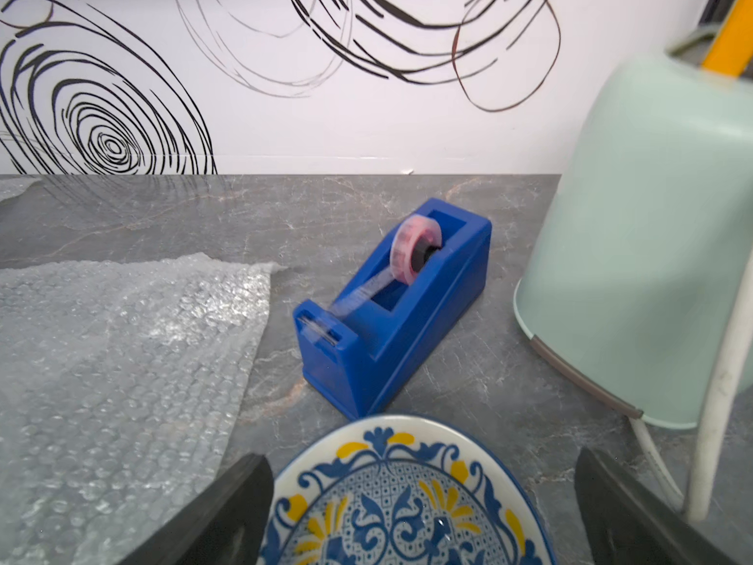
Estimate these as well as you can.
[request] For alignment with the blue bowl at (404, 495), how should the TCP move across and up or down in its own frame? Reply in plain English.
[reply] To line the gripper up with the blue bowl at (404, 495) in its own frame, it should move 1.0 centimeters to the left and 6.1 centimeters down.
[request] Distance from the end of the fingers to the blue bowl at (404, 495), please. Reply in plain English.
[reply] The gap from the gripper tips to the blue bowl at (404, 495) is around 6.9 centimeters.
